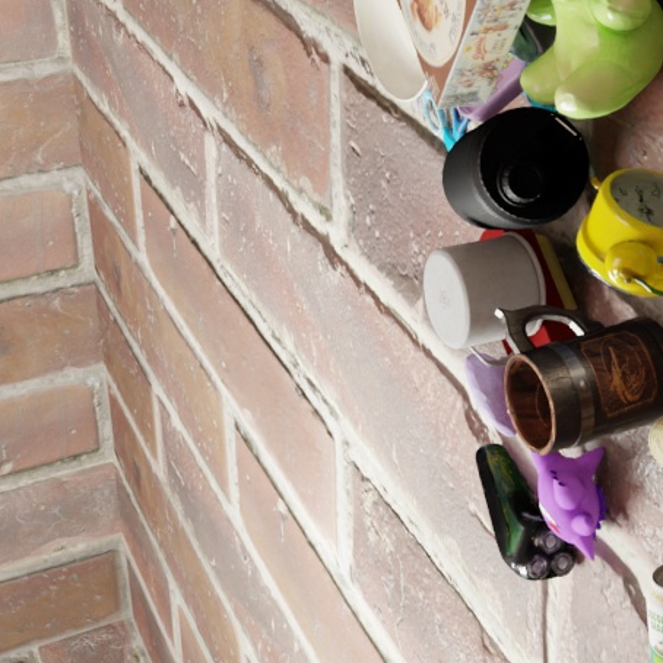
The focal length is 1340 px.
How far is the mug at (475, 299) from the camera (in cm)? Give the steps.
Opposite edges: (423, 309), (543, 276)
Actual size across the view ≈ 9.9 cm
Size in pixels = √((543 - 423)² + (309 - 276)²) = 124 px
Depth = focal length × actual size / size in pixels = 1340 × 9.9 / 124 = 107.0 cm
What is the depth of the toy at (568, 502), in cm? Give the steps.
Opposite edges: (581, 454), (592, 559)
Actual size across the view ≈ 8.6 cm
Size in pixels = √((592 - 581)² + (559 - 454)²) = 106 px
Depth = focal length × actual size / size in pixels = 1340 × 8.6 / 106 = 108.7 cm
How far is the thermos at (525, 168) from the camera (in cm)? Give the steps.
Opposite edges: (442, 168), (591, 168)
Actual size across the view ≈ 11.0 cm
Size in pixels = 591 - 442 = 149 px
Depth = focal length × actual size / size in pixels = 1340 × 11.0 / 149 = 98.9 cm
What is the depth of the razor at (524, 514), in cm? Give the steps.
Opposite edges: (478, 447), (566, 575)
Actual size across the view ≈ 13.9 cm
Size in pixels = √((566 - 478)² + (575 - 447)²) = 155 px
Depth = focal length × actual size / size in pixels = 1340 × 13.9 / 155 = 120.2 cm
